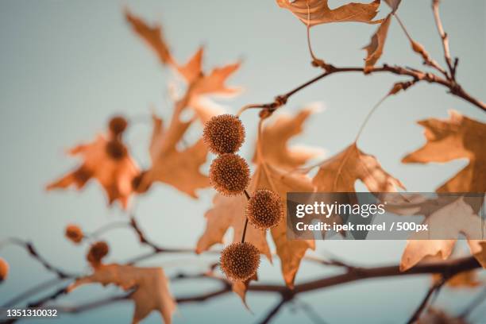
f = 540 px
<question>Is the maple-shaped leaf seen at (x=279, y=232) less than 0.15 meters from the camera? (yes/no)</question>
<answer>no</answer>
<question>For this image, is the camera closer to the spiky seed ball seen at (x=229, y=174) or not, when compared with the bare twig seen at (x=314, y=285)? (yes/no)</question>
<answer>yes</answer>
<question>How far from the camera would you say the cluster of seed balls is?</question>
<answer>approx. 0.338 meters</answer>
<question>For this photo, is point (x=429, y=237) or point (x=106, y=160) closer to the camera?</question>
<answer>point (x=429, y=237)</answer>
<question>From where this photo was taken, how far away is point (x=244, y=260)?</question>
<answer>approx. 0.331 meters</answer>
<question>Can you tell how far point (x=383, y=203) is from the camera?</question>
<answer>approx. 0.352 meters</answer>
